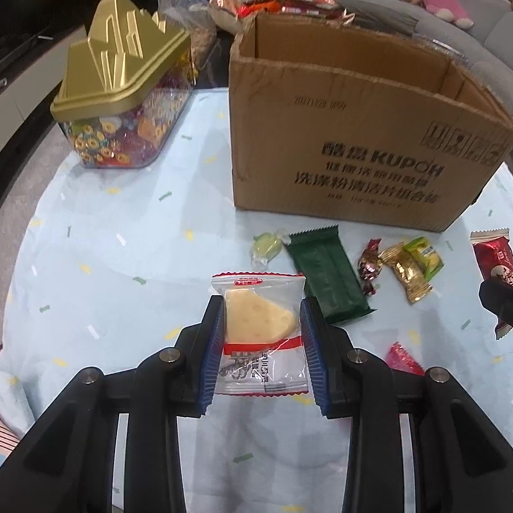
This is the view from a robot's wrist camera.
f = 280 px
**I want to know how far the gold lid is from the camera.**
214 millimeters

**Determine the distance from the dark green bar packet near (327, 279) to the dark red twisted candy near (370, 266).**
40 millimeters

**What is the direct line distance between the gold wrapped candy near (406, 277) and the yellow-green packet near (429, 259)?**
31 millimeters

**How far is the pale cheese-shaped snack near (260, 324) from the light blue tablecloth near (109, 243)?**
199 millimeters

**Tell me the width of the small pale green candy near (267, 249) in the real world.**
26 millimeters

